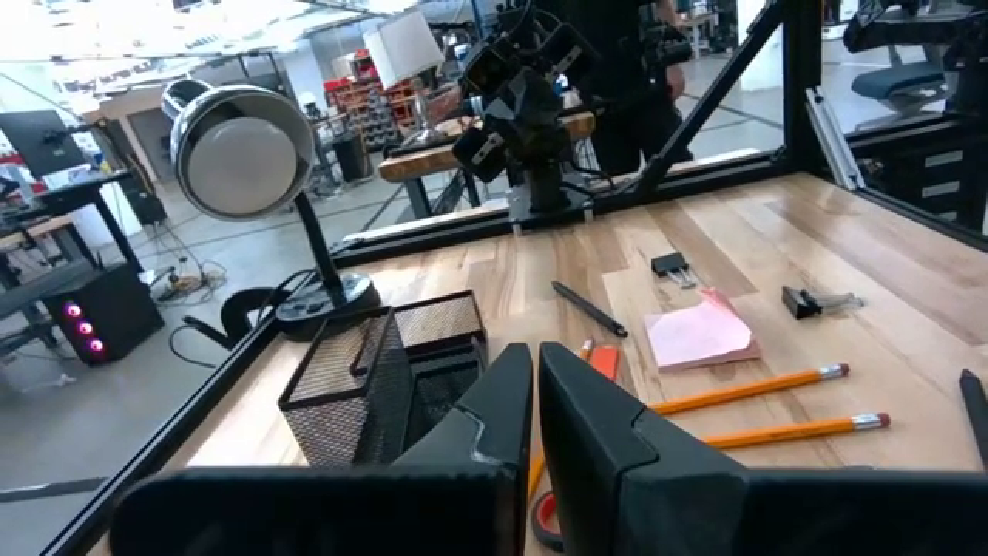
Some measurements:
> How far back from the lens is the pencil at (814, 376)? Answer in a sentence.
The pencil at (814, 376) lies at roughly 32.9 centimeters from the camera.
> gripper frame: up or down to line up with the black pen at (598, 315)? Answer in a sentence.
In the gripper's own frame, the vertical direction toward the black pen at (598, 315) is down.
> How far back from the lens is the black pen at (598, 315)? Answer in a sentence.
The black pen at (598, 315) lies at roughly 46.3 centimeters from the camera.
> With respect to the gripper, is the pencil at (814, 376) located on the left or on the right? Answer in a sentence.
In this image, the pencil at (814, 376) sits on the gripper's right.
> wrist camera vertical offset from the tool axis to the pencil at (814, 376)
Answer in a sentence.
In the gripper's frame, the pencil at (814, 376)'s up/down displacement from the approach line is 11.5 centimeters down.
